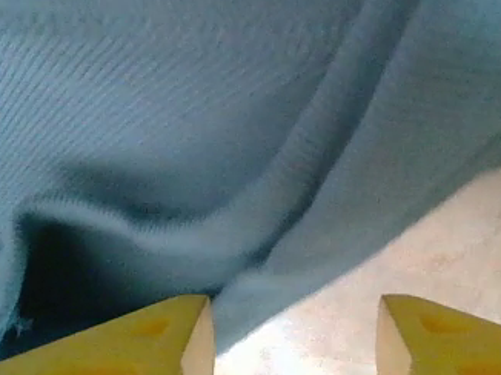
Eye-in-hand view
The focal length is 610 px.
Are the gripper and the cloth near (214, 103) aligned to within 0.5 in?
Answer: no
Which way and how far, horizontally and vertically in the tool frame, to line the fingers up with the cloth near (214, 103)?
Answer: It's 0.014 m to the left and 0.025 m up.
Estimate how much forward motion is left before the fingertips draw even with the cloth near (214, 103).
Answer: 0.026 m along the approach axis.
